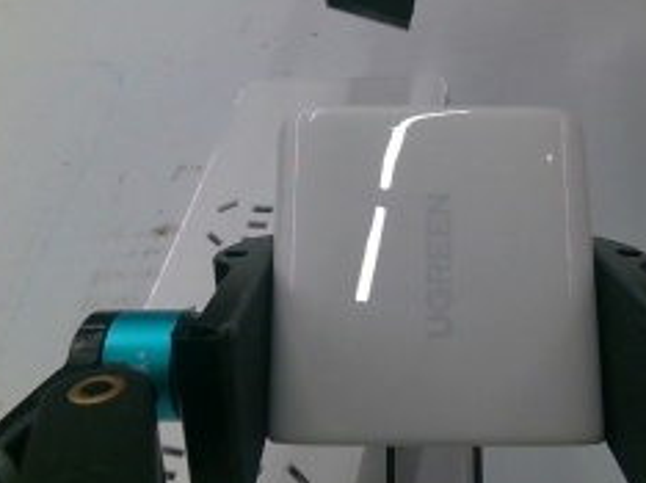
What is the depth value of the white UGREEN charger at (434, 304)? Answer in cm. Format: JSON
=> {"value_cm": 9.2}
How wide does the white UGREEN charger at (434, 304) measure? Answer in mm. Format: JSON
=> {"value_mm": 50}
